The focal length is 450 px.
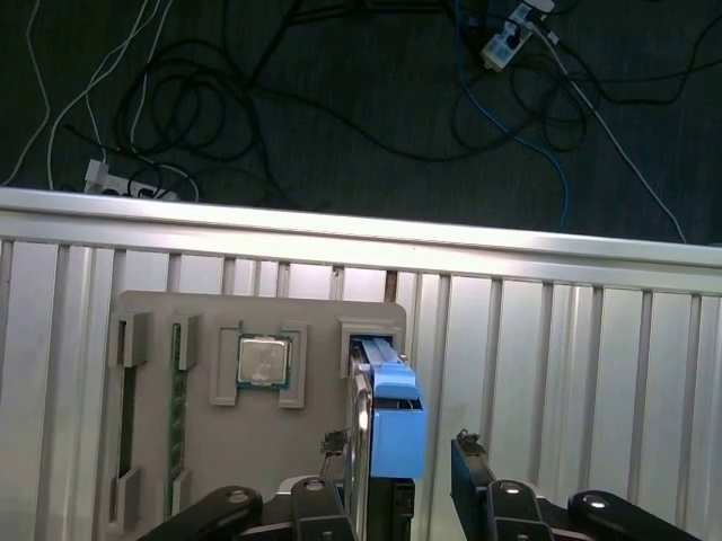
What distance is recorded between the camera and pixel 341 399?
318mm

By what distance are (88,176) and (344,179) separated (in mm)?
643

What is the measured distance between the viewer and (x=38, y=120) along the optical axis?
1.137 metres

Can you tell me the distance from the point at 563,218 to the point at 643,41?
0.517m

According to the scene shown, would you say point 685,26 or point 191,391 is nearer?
point 191,391

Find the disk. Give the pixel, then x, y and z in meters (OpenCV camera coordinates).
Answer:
[395, 423], at (0.013, 0.056, 0.171)

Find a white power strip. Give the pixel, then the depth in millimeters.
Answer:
[502,38], 1119 millimeters

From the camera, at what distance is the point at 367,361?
232mm

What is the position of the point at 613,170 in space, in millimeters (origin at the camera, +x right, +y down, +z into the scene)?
(664, -279, 1167)

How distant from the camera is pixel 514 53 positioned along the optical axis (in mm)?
1130

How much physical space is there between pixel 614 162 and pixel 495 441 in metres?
1.094

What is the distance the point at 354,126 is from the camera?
113.7cm

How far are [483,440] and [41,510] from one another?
1.061ft

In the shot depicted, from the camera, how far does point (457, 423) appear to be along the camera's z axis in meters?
0.331

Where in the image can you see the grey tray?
[204,310]

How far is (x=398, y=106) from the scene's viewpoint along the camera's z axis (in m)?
1.140

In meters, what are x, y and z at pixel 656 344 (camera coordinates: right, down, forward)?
(0.226, 0.052, 0.339)

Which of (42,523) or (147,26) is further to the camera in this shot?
(147,26)

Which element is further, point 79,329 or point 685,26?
point 685,26

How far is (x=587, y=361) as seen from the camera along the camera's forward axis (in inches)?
13.24

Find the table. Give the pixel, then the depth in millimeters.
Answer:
(564, 361), 335 millimeters
